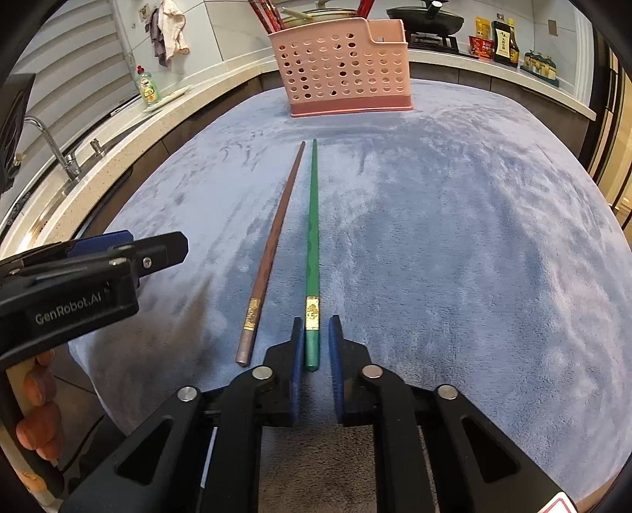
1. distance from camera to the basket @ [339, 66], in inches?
Depth: 9.8 inches.
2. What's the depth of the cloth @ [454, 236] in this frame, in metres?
Around 0.144 metres.
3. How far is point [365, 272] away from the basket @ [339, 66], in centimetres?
Roughly 29.1 centimetres in a straight line.
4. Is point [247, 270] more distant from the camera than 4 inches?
Yes
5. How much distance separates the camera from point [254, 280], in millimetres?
The camera is 155 millimetres from point [254, 280].
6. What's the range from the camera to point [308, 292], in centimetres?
Depth: 13.6 centimetres.
